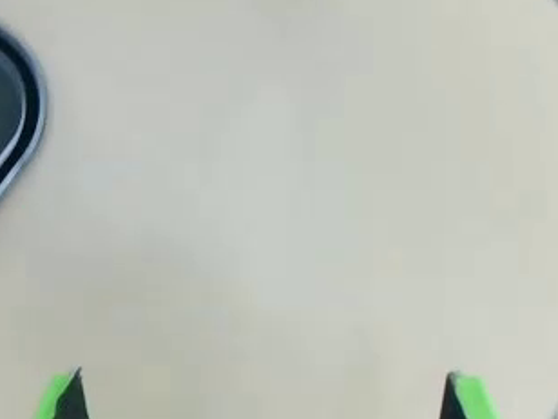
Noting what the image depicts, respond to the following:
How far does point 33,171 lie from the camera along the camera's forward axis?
381 mm

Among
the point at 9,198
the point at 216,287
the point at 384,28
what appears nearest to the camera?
the point at 9,198

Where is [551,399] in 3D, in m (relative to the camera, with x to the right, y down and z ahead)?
(0.229, 0.157, 0.493)

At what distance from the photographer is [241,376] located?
1.367 ft

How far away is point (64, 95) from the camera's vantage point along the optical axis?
38.7 cm

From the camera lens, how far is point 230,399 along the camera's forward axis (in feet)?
1.361

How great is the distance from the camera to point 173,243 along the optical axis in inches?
15.94

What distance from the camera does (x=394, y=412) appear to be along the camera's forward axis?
449 millimetres

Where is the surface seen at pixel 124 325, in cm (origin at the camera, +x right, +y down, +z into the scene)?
(-9.7, 7.3, 39.6)

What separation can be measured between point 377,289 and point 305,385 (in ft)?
0.271

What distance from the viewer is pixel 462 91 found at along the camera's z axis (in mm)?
467

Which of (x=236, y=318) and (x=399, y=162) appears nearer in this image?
(x=236, y=318)

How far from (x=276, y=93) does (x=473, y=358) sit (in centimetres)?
24.4

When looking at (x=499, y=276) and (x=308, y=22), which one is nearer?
(x=308, y=22)

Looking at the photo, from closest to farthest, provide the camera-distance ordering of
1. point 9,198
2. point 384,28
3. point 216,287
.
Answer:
point 9,198
point 216,287
point 384,28

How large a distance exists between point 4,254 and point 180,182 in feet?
0.393

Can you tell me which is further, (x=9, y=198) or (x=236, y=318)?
(x=236, y=318)

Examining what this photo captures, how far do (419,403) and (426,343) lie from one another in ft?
0.147

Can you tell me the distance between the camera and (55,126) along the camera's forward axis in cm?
38.5

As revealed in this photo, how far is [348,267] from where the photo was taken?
43.9 centimetres

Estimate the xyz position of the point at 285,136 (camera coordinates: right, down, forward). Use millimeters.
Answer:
(4, -48, 427)

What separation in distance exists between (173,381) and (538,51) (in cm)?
37.7

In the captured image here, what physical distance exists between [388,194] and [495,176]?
3.65 inches
